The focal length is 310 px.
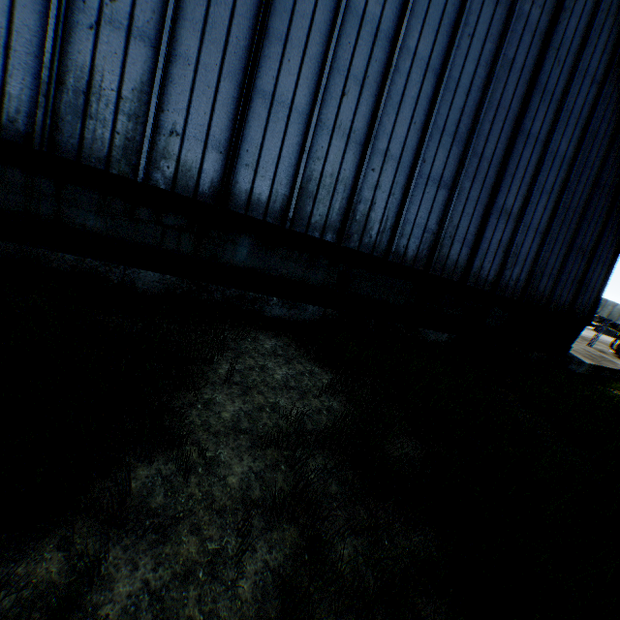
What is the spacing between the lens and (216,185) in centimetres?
619

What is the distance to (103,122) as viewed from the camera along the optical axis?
209 inches

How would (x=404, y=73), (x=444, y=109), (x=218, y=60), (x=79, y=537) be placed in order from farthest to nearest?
(x=444, y=109) → (x=404, y=73) → (x=218, y=60) → (x=79, y=537)

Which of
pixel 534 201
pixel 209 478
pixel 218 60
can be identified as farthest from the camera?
pixel 534 201

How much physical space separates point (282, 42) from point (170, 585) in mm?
8230

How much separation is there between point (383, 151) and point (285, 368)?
5.54m

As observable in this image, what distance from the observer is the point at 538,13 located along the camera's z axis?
8.03 m

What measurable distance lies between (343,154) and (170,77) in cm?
363

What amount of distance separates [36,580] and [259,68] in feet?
25.2

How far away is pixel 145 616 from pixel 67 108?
6.83 metres

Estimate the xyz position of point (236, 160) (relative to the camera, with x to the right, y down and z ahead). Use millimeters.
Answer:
(-1467, -3002, 6219)

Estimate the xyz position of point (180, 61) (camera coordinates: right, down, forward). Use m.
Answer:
(-2.29, -4.41, 5.50)

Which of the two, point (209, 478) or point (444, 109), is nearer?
point (209, 478)

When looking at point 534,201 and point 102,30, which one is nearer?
point 102,30

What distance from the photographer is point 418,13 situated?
6.86 meters

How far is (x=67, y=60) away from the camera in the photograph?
4.95 meters

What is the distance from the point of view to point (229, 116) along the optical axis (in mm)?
5984

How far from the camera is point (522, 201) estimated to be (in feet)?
31.0

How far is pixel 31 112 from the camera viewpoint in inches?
195

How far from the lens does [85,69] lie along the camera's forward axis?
199 inches

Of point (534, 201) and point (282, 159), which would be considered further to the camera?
point (534, 201)

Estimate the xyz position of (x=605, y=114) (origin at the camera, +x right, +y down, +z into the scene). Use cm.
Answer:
(944, -623, 989)

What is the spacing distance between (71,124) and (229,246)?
10.5ft
